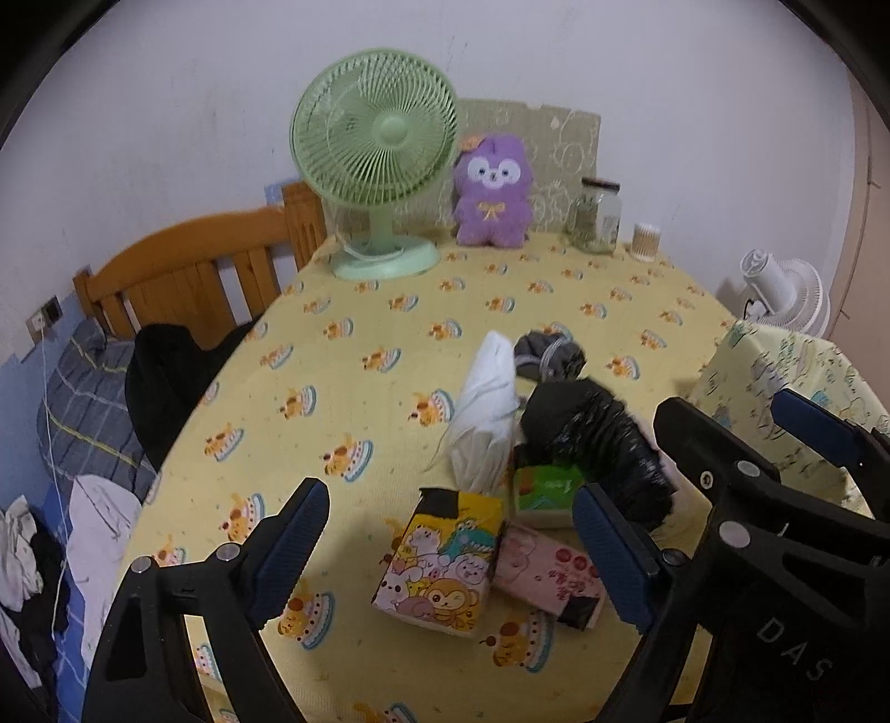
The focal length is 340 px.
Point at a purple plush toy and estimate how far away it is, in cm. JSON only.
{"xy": [493, 174], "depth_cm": 49.3}
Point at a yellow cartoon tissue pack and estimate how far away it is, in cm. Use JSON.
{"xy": [437, 580], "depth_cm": 14.1}
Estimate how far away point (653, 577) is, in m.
0.059
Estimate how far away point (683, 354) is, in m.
0.317
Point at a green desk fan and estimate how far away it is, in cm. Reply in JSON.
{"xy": [375, 124], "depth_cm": 28.6}
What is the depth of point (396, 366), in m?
0.309
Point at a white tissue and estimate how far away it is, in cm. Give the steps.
Pixel: (480, 430)
Opposite edges: (456, 403), (514, 422)
Apparent size = √((514 - 456)² + (422 - 403)²) = 61 px
Actual size ≈ 3.1 cm
Depth = focal length · actual size / apparent size = 340 · 3.1 / 61 = 17.3 cm
